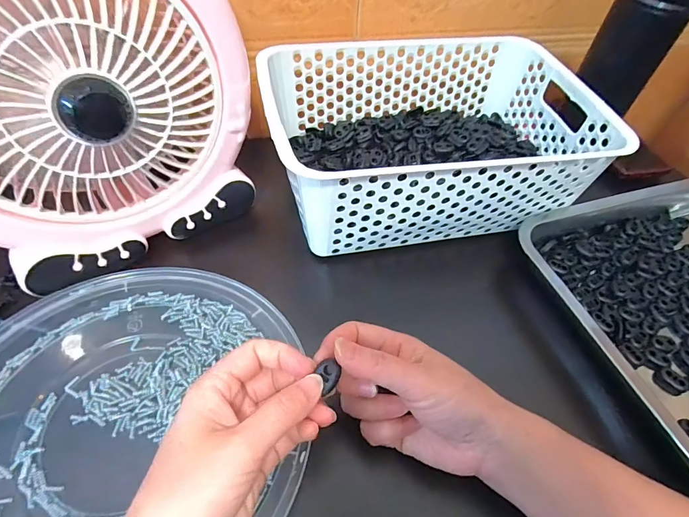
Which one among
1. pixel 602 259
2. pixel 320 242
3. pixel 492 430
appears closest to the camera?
pixel 492 430

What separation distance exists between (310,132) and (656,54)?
0.393 meters

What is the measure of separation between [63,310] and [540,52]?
0.541 m

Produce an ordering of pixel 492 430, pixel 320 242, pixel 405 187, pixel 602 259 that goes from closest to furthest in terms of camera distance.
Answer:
pixel 492 430
pixel 405 187
pixel 320 242
pixel 602 259

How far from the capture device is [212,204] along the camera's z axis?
37.2cm

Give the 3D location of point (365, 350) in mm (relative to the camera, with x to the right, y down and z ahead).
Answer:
(12, 54, 227)

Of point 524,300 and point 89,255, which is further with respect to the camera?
point 524,300

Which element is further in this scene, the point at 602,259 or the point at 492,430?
the point at 602,259

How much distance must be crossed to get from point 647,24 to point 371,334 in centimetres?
45.0

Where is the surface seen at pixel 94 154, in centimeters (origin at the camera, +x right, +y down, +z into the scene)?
(-18.6, -7.7, 29.5)

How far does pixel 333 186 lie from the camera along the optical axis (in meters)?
0.291

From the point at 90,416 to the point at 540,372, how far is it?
376 mm

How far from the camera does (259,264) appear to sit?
0.473 meters

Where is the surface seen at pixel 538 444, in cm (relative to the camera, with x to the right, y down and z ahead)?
(11.3, 10.8, 22.1)

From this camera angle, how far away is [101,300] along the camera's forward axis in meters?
0.321

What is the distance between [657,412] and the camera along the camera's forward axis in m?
0.265

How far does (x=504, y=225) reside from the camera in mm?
399

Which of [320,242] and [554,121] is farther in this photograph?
[554,121]

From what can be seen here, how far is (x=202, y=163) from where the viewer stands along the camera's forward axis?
13.99 inches

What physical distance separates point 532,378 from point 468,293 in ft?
0.348

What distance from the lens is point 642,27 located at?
40.5 centimetres

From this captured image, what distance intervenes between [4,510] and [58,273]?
16.1 centimetres

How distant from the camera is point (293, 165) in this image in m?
0.284
